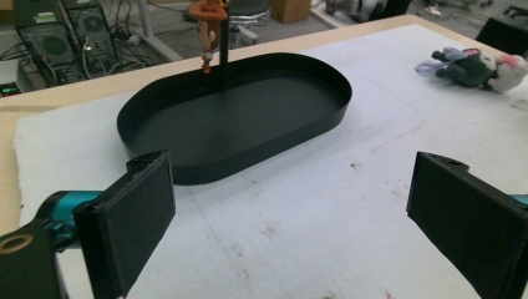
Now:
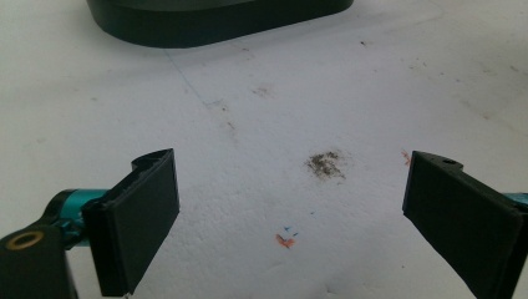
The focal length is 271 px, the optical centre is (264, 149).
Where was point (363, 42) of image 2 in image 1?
[353, 165]
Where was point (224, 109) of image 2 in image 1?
[240, 254]
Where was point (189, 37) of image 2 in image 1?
[208, 178]
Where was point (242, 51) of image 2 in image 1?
[251, 185]
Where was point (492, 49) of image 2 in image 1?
[463, 163]
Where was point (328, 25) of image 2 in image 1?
[323, 146]
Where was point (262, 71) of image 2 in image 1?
[269, 207]
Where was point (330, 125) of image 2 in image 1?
[326, 266]
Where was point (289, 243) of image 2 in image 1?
out of view
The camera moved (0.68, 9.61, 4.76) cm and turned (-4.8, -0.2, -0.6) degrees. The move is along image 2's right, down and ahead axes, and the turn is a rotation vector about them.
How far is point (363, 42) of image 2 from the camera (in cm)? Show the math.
Match in image 1: (353, 165)
Lens distortion: small
Corrected for the turn = (353, 165) rotated by (4.8, 0.2, 0.6) degrees = (354, 143)
Parallax in y = 143 - 42 = 101 px
Pixels from centre = 143 - 149 = -6 px
Depth = (focal length * move down - pixels from centre * move ahead) / parallax = (271 * 9.61 - (-6) * 4.76) / 101 = (2604.31 - (-28.56)) / 101 = 2632.87 / 101 = 26.1 cm
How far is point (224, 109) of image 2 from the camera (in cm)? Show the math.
Match in image 1: (240, 254)
Lens distortion: small
Corrected for the turn = (240, 254) rotated by (4.8, 0.2, 0.6) degrees = (241, 228)
Parallax in y = 228 - 109 = 119 px
Pixels from centre = 228 - 149 = 79 px
Depth = (focal length * move down - pixels from centre * move ahead) / parallax = (271 * 9.61 - 79 * 4.76) / 119 = (2604.31 - 376.04) / 119 = 2228.27 / 119 = 18.7 cm
